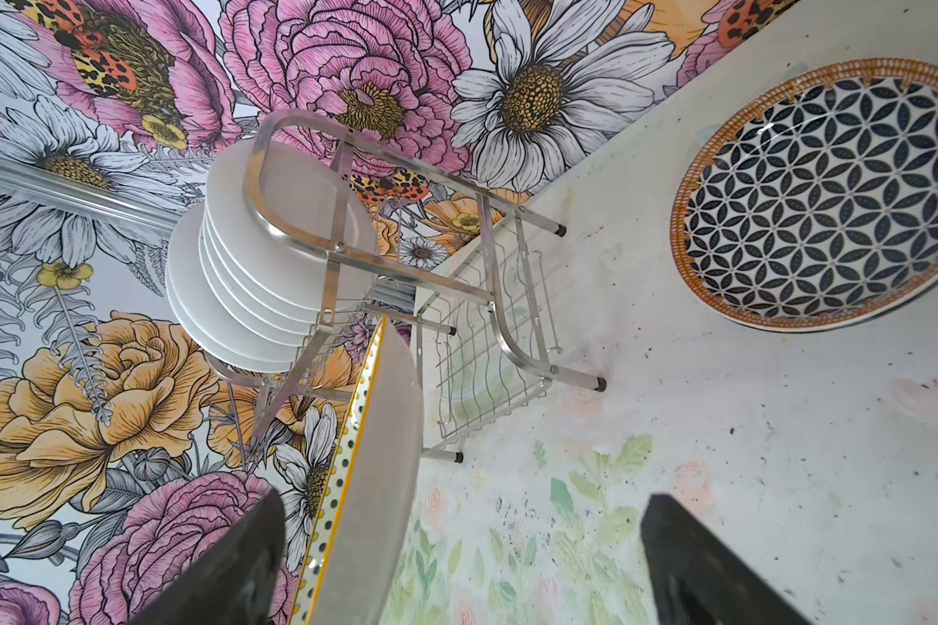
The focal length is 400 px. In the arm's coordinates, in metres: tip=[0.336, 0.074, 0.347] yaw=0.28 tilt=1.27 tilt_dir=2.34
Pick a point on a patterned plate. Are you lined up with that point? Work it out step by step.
Patterned plate: pixel (843, 188)
Spot straight below the gripper: (898, 530)
Gap right in the image ≈ 0.062 m (measured in the arm's xy plane; from this camera angle, the point appears left of the landing spot)
Gap up in the image ≈ 0.217 m
Image right, in the arm's axes = (cos(yaw), sin(yaw)) = (cos(0.28), sin(0.28)) = (0.961, 0.276)
Image up, in the arm's axes = (-sin(yaw), cos(yaw)) = (-0.276, 0.961)
Move = gap right × image right + gap up × image up = 0.062 × (0.961, 0.276) + 0.217 × (-0.276, 0.961) = (0.000, 0.226) m
Target = tip + move = (0.336, 0.074) + (0.000, 0.226) = (0.336, 0.300) m
Distance to move = √(0.000² + 0.226²) = 0.226 m
Lined up (within 0.02 m)? 0.226 ≥ 0.02, so no
